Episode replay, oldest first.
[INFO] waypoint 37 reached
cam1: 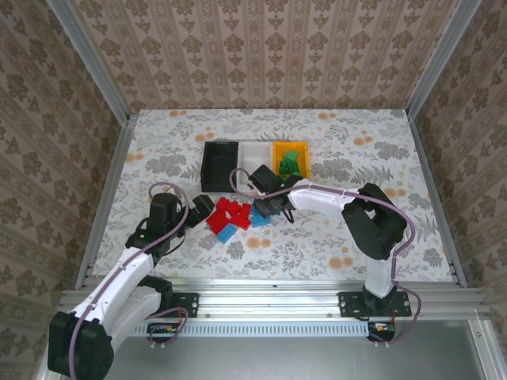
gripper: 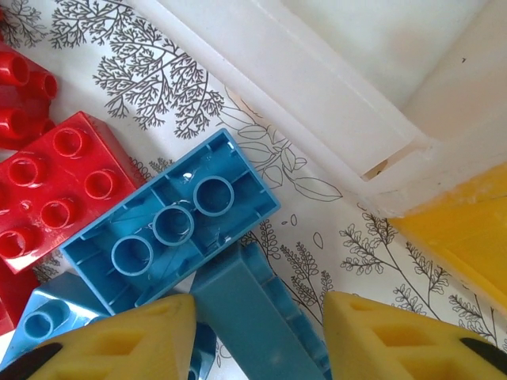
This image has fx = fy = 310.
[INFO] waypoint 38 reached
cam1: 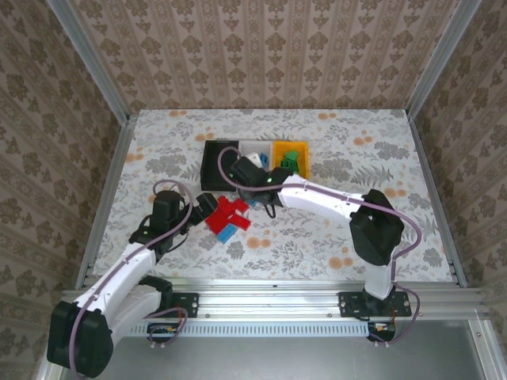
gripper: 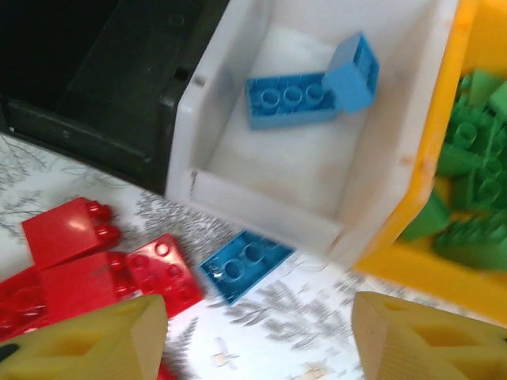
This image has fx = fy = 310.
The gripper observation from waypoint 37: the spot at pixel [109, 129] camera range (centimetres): 11.4
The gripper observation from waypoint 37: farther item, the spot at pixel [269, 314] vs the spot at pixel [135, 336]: spot at pixel [269, 314]
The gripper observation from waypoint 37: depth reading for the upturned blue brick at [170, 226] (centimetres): 10.1
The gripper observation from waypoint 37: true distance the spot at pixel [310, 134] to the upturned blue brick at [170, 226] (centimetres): 5.3
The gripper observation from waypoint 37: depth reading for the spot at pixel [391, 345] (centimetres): 7.2
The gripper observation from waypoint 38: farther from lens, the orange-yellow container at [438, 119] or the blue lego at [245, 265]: blue lego
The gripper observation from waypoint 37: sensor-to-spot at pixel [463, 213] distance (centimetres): 8.4
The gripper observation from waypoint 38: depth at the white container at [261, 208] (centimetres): 17.8
